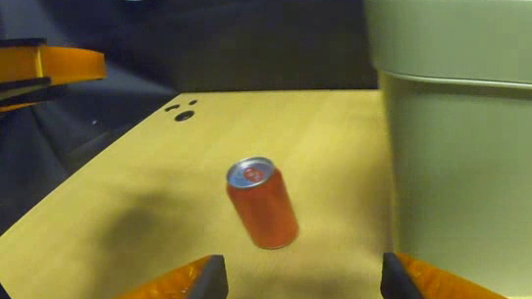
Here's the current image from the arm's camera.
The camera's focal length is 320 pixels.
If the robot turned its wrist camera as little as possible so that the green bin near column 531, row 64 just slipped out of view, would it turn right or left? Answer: Left.
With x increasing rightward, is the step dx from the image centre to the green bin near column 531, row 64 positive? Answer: Yes.
